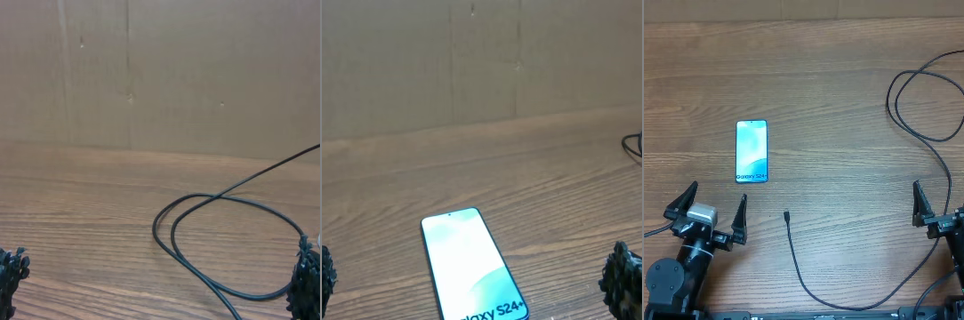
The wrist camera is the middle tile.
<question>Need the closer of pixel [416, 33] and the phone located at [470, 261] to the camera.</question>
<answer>The phone located at [470, 261]</answer>
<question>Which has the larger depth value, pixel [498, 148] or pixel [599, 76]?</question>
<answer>Pixel [599, 76]</answer>
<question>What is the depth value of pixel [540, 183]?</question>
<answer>~0.437 m</answer>
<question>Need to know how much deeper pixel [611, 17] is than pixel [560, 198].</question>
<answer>~0.229 m</answer>
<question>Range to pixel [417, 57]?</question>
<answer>~0.546 m</answer>
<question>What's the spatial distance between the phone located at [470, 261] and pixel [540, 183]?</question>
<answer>~0.185 m</answer>
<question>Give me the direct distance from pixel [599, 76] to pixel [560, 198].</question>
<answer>~0.419 m</answer>
